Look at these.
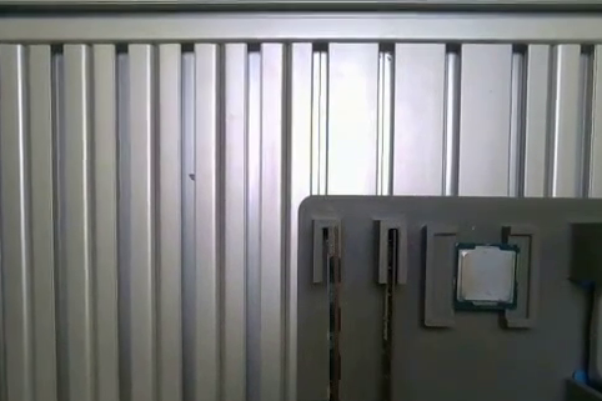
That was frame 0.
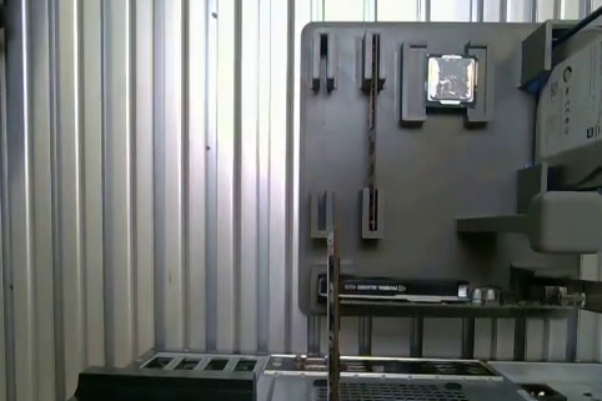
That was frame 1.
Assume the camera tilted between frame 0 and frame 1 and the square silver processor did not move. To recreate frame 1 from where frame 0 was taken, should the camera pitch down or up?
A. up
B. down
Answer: B
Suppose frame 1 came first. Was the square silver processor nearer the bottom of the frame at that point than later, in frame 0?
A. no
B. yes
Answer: A
